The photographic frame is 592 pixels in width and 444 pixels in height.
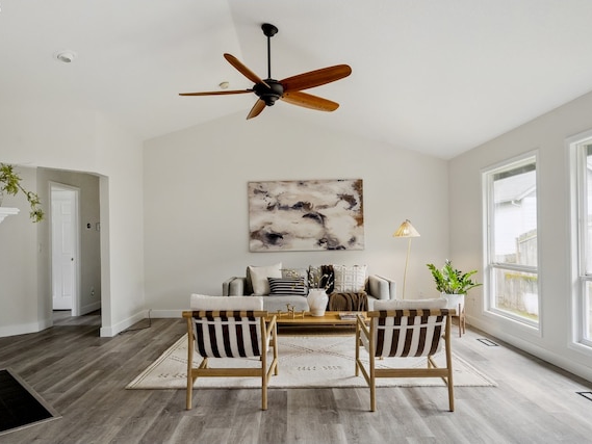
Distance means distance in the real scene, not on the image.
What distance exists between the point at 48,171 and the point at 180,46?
333cm

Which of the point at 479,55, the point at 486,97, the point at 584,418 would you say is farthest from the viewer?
the point at 486,97

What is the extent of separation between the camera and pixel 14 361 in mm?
3973

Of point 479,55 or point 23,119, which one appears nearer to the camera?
point 479,55

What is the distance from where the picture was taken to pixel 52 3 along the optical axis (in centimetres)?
279

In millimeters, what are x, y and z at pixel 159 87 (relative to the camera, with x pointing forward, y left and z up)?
(4573, 1703, 1677)

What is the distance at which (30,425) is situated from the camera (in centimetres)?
261

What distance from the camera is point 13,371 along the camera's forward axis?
3.64 meters

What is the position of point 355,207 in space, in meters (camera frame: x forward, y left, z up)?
(6.13, -0.98, 0.24)

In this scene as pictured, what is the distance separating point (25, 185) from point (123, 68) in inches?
106

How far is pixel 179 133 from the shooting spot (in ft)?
20.4

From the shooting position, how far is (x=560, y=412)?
2759 millimetres

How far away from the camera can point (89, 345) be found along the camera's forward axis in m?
4.55

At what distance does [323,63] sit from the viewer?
407 centimetres

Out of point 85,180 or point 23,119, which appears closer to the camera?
point 23,119

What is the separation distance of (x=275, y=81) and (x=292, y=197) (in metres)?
3.13

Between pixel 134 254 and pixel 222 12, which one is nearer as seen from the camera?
pixel 222 12

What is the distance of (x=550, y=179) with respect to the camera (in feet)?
12.4

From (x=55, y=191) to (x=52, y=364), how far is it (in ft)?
12.2

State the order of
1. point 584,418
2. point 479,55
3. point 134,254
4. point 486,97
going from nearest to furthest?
point 584,418 < point 479,55 < point 486,97 < point 134,254

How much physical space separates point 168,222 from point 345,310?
129 inches

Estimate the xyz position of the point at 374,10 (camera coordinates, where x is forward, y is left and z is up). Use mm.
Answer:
(2906, -609, 1653)

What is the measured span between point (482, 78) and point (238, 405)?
11.8ft
